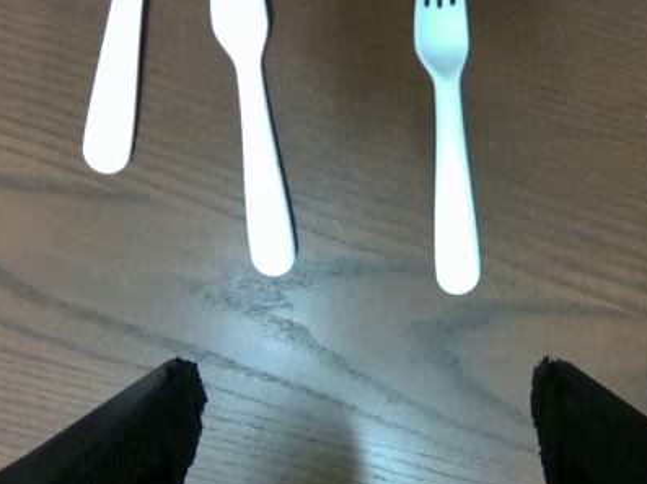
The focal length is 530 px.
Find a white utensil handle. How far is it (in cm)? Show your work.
Position in the image: (458, 259)
Edges: (447, 82), (459, 293)
Apparent size = sqrt((459 - 447)^2 + (293 - 82)^2) = 211 px
Physical size: about 10.5 cm
Distance = focal length * physical size / apparent size = 530 * 10.5 / 211 = 26.4 cm
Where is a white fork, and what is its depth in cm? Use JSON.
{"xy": [440, 18], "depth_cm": 24.5}
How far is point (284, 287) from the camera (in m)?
0.266
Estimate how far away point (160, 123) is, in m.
0.255
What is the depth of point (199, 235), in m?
0.262
